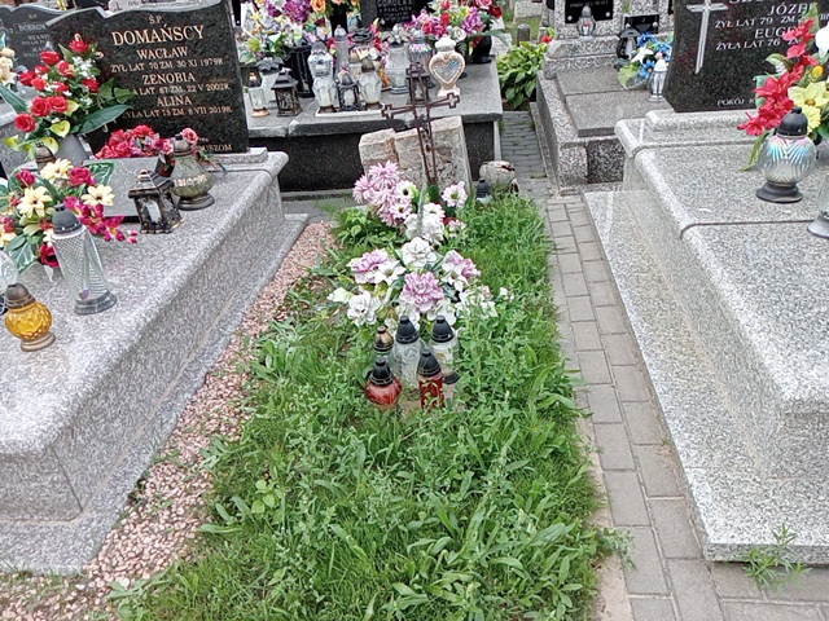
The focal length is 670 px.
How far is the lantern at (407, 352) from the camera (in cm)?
209.2
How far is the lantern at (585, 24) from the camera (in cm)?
500.0
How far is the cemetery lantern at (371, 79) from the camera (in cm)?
397.0
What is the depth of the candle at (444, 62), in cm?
410.8
